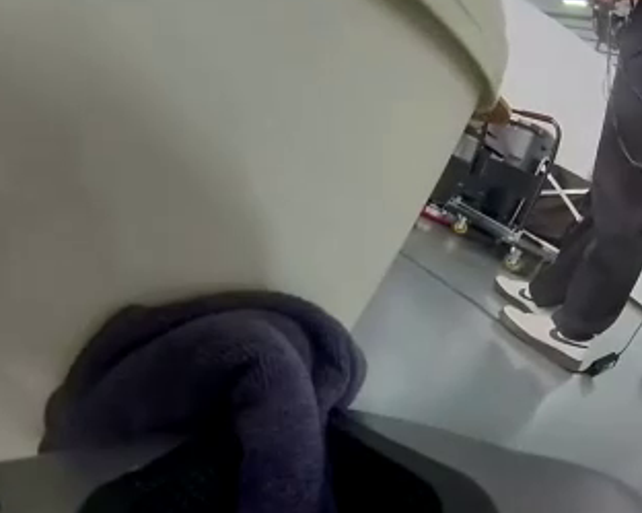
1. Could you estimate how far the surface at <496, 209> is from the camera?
Somewhere near 2.43 m.
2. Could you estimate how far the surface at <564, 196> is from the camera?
Somewhere near 2.01 m.
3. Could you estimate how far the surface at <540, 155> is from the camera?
Somewhere near 2.23 m.
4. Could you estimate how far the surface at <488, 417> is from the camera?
Somewhere near 0.53 m.
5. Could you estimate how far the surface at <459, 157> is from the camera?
Somewhere near 1.96 m.
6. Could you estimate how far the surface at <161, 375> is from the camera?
Somewhere near 0.09 m.
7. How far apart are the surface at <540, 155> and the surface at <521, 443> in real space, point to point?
2.53 m or so.
